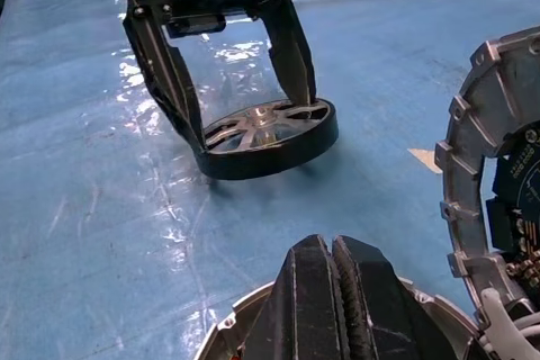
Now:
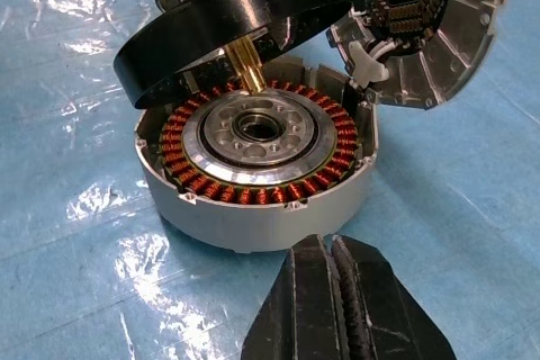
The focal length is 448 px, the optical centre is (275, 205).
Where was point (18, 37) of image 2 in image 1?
[70, 237]
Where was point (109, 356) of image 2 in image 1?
out of view
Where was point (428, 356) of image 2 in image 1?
on the gripper
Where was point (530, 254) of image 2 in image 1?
out of view
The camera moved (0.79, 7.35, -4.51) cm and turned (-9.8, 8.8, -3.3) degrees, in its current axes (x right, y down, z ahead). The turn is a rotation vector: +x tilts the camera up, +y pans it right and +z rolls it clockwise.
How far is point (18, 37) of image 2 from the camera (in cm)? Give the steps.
In image 1: (70, 237)
Lens distortion: small
With the camera's turn undone = (70, 237) rotated by (9.8, -8.8, 3.3) degrees = (-21, 144)
Disparity in y = 144 - 37 = 107 px
Pixels from centre = 144 - 205 = -61 px
Depth = (focal length * move down - pixels from centre * move ahead) / disparity = (448 * 7.35 - (-61) * (-4.51)) / 107 = (3292.8 - 275.11) / 107 = 3017.69 / 107 = 28.2 cm
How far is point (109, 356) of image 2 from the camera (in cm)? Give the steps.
In image 1: out of view, so can't triangulate
Estimated depth ~ 15.0 cm
